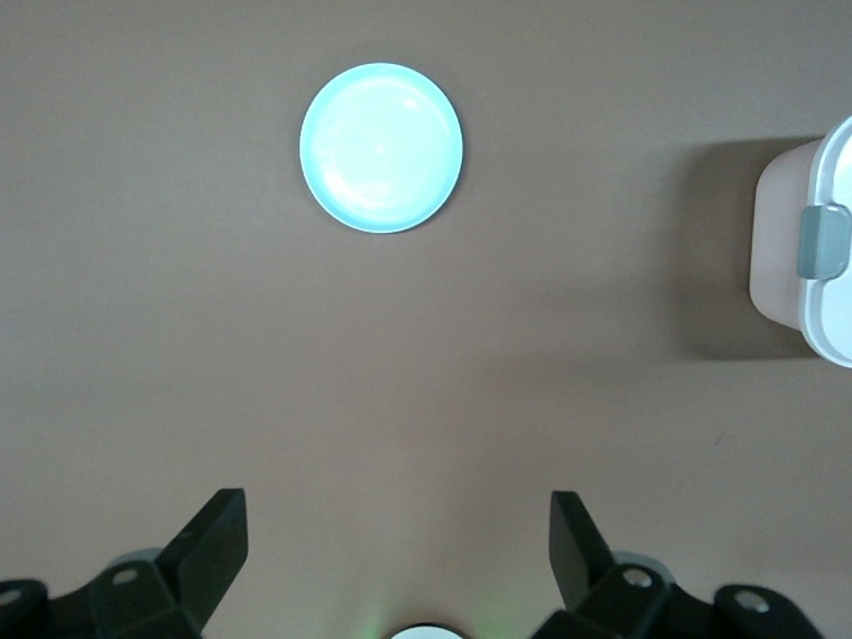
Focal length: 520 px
width of the blue plate (meters) ... 0.19
direct distance the box at column 807, row 253–the blue plate at column 382, row 148 (meters) ... 0.44
which farther the box or the blue plate ... blue plate
